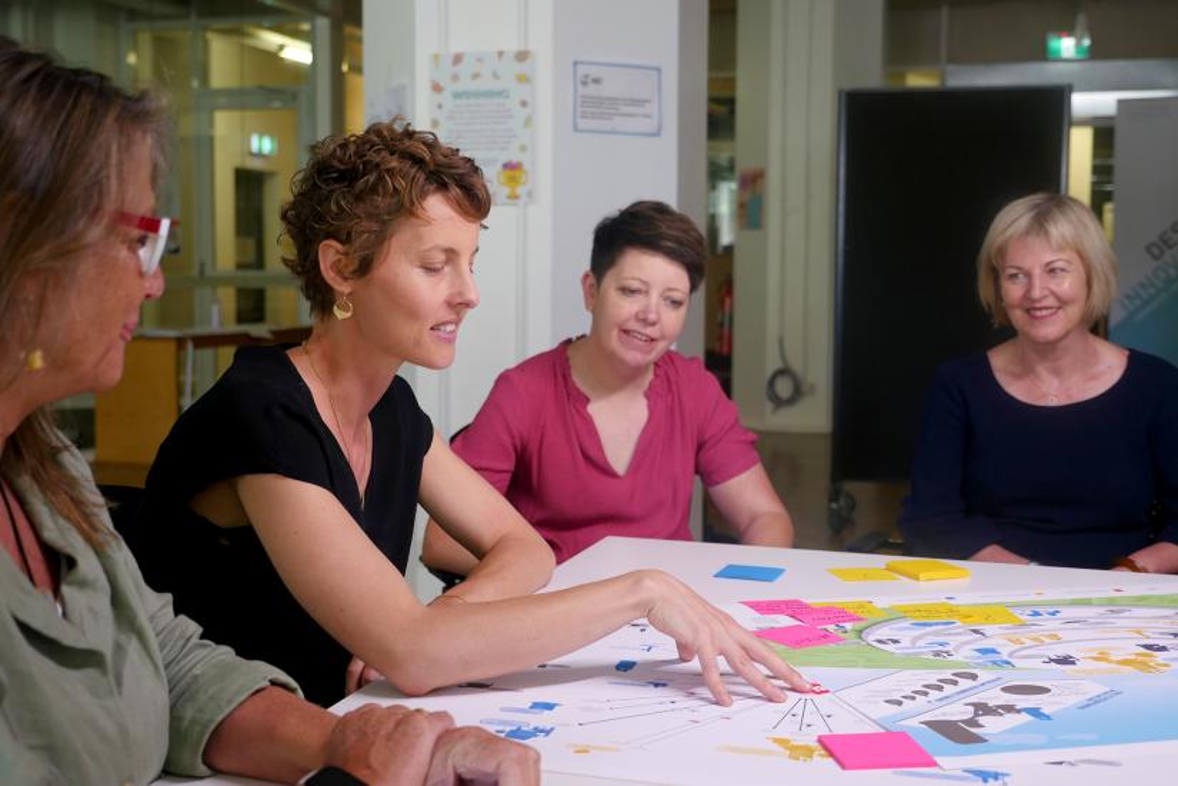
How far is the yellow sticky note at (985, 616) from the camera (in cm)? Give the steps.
Edges: (956, 618), (1020, 618)
Actual size ≈ 9.9 cm
Size in the image = 1020 - 956 = 64 px
Focal length ≈ 1300 px
Distance from the camera = focal length * actual size / size in the image = 1300 * 9.9 / 64 = 201.1 cm
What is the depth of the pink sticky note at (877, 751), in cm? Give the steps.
Edges: (818, 738), (937, 765)
Actual size ≈ 13.3 cm
Size in the image = sqrt((937 - 818)^2 + (765 - 738)^2) = 122 px
Distance from the camera = focal length * actual size / size in the image = 1300 * 13.3 / 122 = 141.7 cm
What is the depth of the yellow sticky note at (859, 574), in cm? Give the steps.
Edges: (831, 574), (893, 574)
Actual size ≈ 11.2 cm
Size in the image = 893 - 831 = 62 px
Distance from the camera = focal length * actual size / size in the image = 1300 * 11.2 / 62 = 234.8 cm
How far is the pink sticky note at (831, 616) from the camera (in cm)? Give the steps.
Edges: (791, 617), (861, 617)
Actual size ≈ 10.9 cm
Size in the image = 861 - 791 = 70 px
Distance from the camera = focal length * actual size / size in the image = 1300 * 10.9 / 70 = 202.4 cm
